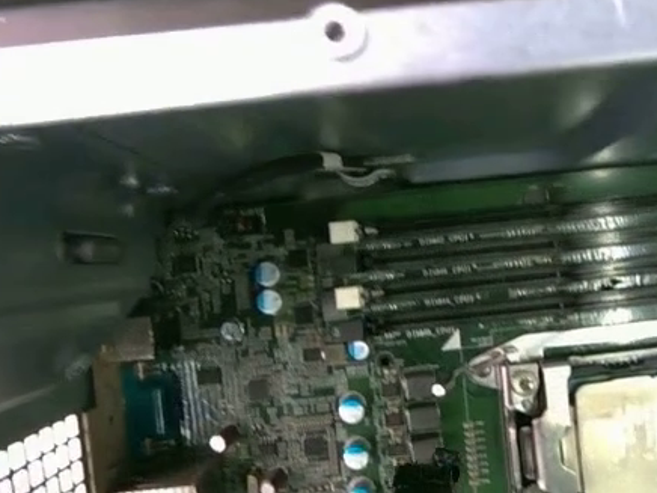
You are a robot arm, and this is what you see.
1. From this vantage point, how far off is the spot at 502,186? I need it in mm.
Approximately 198 millimetres.
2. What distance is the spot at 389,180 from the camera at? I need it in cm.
Approximately 19.3 centimetres.
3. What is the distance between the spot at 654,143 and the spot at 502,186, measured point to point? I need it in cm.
Approximately 4.9 centimetres.
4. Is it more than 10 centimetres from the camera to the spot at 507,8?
No.
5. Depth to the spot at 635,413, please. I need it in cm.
Approximately 18.5 centimetres.
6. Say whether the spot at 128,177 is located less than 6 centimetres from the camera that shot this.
No.
